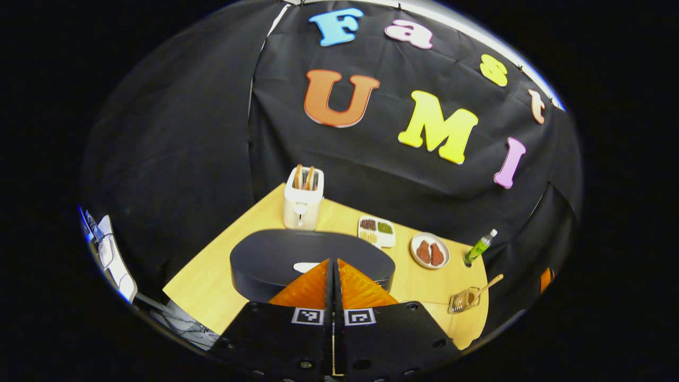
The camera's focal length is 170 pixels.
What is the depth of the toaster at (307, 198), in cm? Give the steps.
Actual span ≈ 10.6 cm
Opposite edges: (284, 197), (321, 200)
Span in pixels = √((321 − 284)² + (200 − 197)²) = 37 px
Distance = focal length × actual span / span in pixels = 170 × 10.6 / 37 = 48.7 cm
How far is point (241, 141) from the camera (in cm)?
69.2
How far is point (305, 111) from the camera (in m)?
0.637
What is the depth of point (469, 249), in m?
0.604
